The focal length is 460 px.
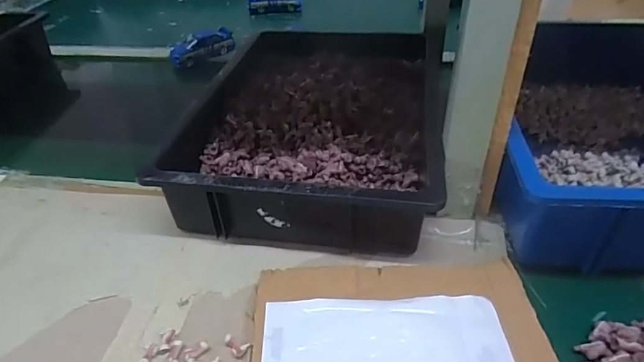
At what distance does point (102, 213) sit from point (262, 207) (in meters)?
0.215

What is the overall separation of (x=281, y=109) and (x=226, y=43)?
354 millimetres

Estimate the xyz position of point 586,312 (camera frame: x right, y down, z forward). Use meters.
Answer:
(0.255, 0.126, 0.446)

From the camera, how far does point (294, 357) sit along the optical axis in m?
0.400

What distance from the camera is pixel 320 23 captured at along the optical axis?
1.151m

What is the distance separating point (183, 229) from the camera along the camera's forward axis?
1.762ft

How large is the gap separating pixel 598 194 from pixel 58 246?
1.831 ft

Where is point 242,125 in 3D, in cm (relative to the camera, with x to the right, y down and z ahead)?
(-11.0, -7.6, 63.1)

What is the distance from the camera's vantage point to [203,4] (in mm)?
1199

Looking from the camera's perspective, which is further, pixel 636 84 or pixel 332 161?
pixel 636 84

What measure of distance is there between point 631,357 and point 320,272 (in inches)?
11.07

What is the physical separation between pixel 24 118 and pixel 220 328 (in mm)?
633

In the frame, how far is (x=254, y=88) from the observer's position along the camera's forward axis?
0.699 metres

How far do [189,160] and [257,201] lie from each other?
12.8 cm

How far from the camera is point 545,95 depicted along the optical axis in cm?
72.4

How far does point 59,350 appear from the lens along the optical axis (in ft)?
1.373

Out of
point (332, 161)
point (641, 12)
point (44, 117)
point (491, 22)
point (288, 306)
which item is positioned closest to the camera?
point (491, 22)

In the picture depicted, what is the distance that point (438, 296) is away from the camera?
443 millimetres

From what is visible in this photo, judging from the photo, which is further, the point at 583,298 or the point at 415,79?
the point at 415,79

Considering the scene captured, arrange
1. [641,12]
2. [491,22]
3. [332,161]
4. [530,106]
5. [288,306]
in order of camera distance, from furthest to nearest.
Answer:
[641,12] → [530,106] → [332,161] → [288,306] → [491,22]

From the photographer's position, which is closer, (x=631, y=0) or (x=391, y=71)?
(x=391, y=71)

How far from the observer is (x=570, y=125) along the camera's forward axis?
26.54 inches

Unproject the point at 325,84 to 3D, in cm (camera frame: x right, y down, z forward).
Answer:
(0.4, -13.8, 66.1)
